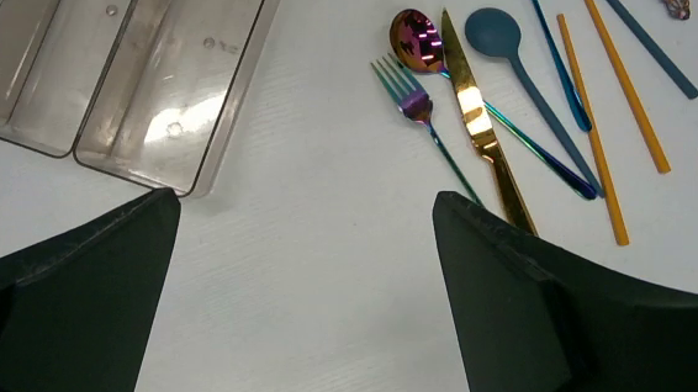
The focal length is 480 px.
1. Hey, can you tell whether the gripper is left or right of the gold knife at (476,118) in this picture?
left
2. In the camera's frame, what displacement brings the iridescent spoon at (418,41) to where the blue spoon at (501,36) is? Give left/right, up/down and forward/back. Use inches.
right: 2.7 in, up: 0.3 in and forward: 0.7 in
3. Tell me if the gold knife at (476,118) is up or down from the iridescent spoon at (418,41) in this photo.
down
